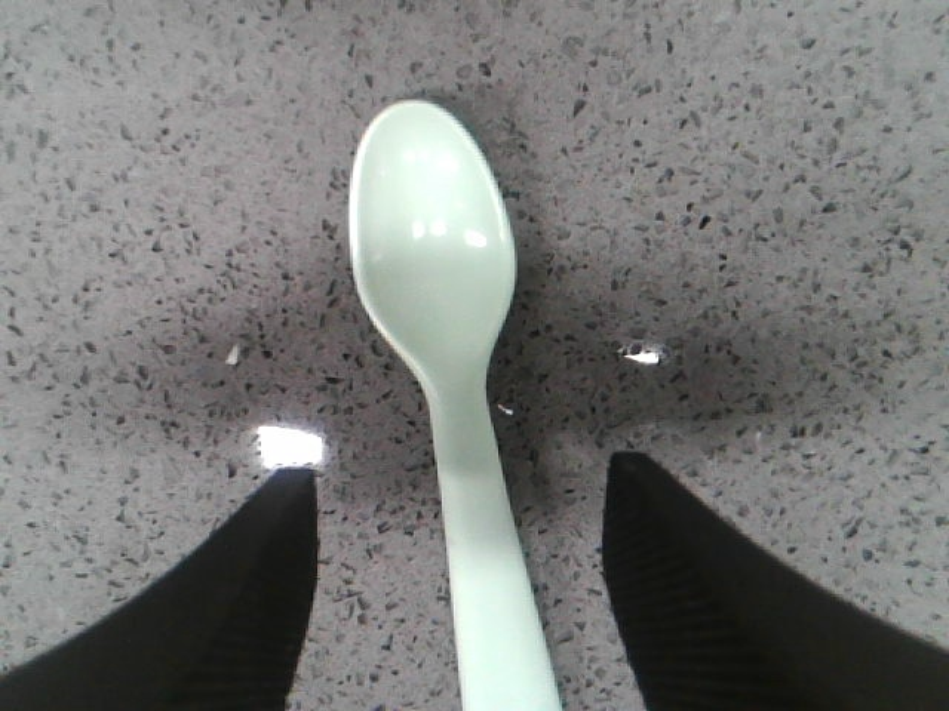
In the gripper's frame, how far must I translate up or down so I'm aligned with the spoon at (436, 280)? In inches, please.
0.9 inches up.

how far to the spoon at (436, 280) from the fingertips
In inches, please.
Around 2.1 inches.

